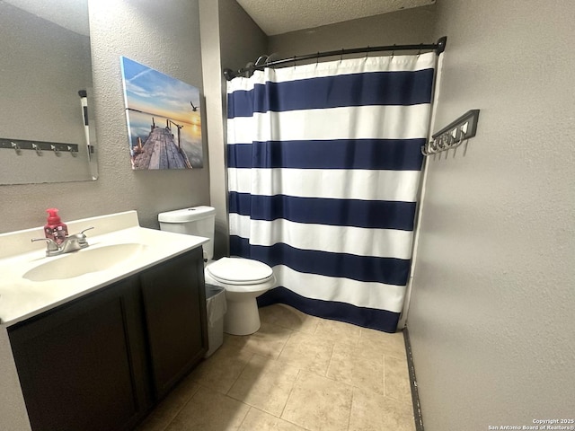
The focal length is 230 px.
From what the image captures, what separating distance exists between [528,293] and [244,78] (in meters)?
1.91

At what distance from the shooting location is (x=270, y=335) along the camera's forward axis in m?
1.63

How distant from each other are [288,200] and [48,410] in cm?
146

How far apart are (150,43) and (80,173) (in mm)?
888

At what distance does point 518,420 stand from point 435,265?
715 mm

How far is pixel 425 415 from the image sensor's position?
1.01 metres

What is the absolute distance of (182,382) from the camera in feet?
4.12

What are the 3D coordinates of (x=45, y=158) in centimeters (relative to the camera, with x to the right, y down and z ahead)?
(-104, -24, 99)

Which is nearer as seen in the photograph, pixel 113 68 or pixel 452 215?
pixel 452 215

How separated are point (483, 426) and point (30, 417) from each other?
45.4 inches

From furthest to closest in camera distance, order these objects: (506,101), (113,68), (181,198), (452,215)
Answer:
(181,198) > (113,68) > (452,215) > (506,101)

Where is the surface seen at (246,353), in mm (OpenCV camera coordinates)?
(-260, 877, 1472)

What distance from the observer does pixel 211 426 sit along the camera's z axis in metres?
1.05

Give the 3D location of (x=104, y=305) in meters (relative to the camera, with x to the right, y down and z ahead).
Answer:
(-0.61, 0.30, 0.77)

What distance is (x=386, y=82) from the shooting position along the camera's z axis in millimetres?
1408

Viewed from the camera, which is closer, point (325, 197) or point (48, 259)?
point (48, 259)

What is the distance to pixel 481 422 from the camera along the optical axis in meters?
0.56

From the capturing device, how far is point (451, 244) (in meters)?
0.89

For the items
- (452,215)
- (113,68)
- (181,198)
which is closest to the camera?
(452,215)

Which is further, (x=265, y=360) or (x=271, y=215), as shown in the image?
(x=271, y=215)

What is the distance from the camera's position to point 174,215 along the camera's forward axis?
1.48 m

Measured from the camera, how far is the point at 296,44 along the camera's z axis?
7.18 feet

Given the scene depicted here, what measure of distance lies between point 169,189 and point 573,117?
1749 mm
